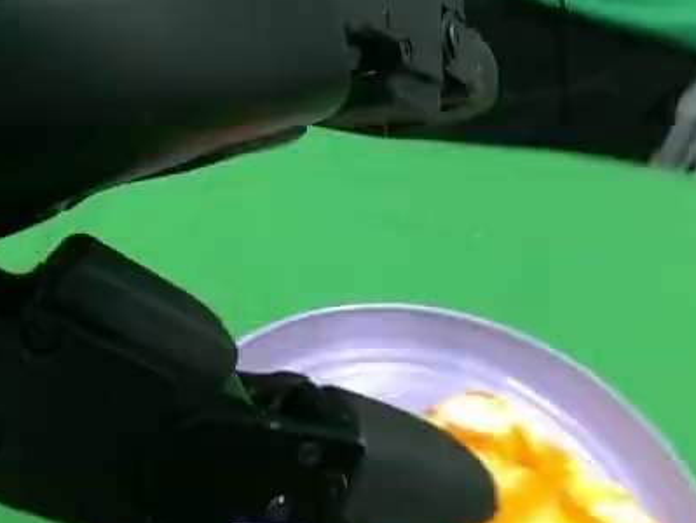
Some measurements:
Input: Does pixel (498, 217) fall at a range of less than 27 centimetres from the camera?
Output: No
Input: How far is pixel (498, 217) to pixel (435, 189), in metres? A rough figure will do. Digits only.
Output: 0.04
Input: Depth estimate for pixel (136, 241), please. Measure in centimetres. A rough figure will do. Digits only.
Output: 35
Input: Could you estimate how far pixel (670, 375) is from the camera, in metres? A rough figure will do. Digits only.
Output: 0.33
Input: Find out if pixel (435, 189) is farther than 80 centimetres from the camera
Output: No
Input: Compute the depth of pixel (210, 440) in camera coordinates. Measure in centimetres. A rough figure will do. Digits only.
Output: 9
